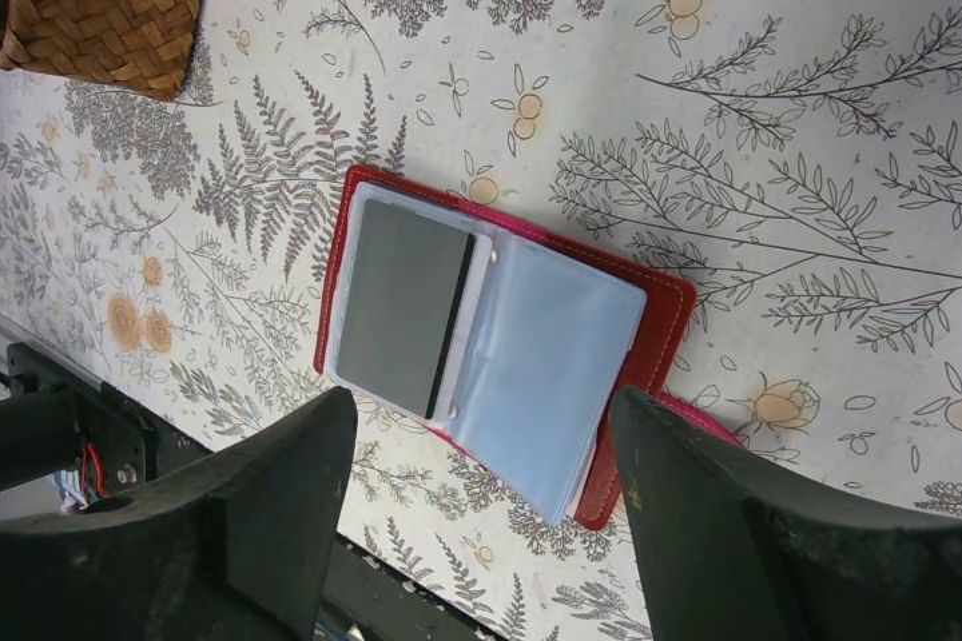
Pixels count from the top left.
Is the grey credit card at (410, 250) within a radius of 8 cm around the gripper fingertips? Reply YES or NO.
NO

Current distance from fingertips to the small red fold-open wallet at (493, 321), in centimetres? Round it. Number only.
8

